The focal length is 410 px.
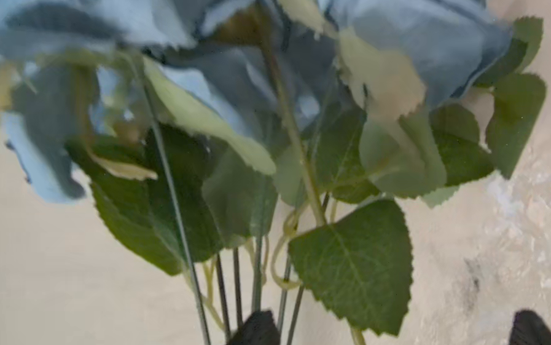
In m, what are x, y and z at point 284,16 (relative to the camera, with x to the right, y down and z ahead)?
(0.003, -0.052, 0.149)

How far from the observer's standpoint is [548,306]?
16.8 centimetres

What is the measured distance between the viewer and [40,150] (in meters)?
0.13

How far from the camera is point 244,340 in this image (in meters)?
0.09

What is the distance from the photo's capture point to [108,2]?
103mm

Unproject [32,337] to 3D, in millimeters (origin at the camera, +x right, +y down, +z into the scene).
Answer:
(-109, 70, 253)

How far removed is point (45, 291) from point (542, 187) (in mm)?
245

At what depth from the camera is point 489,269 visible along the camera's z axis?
17.7cm

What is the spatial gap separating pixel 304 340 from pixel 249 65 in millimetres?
125

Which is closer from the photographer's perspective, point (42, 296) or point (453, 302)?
point (453, 302)

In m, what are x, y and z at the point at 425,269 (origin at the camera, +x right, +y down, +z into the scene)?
(0.069, 0.042, 0.187)

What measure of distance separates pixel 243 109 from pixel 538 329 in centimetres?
9.7

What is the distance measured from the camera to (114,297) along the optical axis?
0.24m

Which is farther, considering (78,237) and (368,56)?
(78,237)

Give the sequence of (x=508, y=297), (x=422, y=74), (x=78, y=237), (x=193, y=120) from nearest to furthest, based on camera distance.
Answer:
1. (x=422, y=74)
2. (x=193, y=120)
3. (x=508, y=297)
4. (x=78, y=237)

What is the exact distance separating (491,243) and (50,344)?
21.4cm

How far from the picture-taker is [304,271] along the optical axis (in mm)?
114

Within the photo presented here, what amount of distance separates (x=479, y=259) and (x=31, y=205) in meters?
0.23

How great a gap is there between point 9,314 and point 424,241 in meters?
0.21

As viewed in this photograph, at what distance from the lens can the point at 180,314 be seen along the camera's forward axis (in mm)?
227

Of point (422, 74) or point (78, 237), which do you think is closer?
point (422, 74)

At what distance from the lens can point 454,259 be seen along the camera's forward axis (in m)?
0.18

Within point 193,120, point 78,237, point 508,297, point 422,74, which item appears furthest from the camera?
point 78,237
